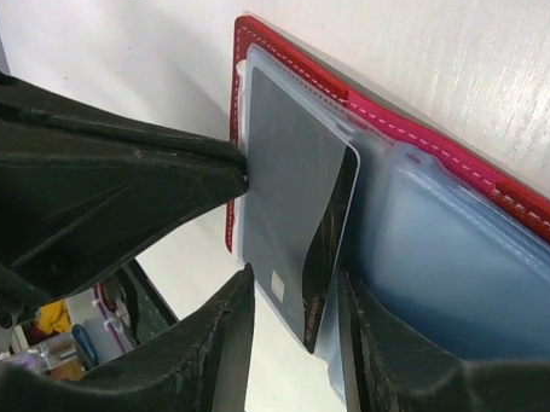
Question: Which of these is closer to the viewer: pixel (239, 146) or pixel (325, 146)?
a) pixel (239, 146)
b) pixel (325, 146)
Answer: b

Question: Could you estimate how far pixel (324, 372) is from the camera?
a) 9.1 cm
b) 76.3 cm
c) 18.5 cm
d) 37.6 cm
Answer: c

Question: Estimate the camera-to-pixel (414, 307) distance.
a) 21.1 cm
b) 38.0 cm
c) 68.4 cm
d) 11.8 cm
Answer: d

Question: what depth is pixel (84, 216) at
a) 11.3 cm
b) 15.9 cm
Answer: b

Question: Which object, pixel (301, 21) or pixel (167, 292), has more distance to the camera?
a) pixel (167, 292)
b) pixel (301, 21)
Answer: a

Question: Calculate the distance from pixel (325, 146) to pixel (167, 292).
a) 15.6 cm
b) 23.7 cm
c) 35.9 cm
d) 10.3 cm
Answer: b

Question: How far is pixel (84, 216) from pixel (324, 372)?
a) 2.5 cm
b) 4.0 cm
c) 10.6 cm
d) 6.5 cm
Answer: c

